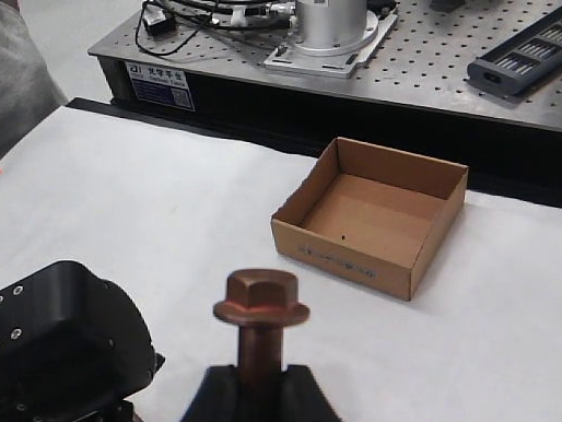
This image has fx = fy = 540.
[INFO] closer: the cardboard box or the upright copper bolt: the upright copper bolt
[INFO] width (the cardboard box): 15.6cm
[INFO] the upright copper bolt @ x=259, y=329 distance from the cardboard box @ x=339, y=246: 40.9cm
